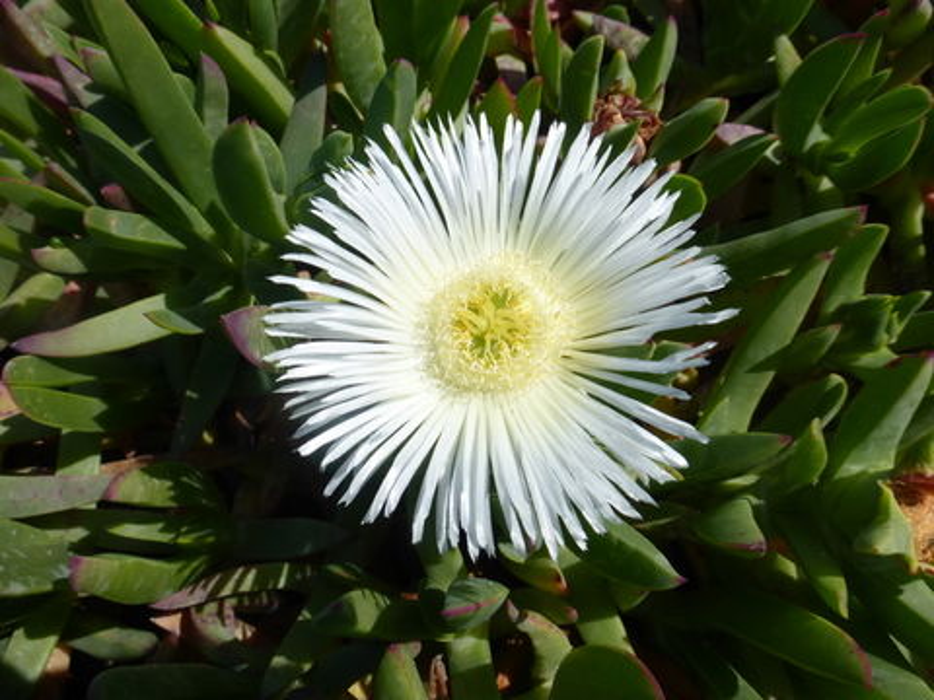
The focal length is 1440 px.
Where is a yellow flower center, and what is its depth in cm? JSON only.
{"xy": [495, 327], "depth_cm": 25.5}
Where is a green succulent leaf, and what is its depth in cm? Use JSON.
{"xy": [812, 92], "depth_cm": 25.2}
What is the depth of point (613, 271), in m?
0.234
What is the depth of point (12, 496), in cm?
24.4
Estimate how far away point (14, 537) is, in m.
0.239
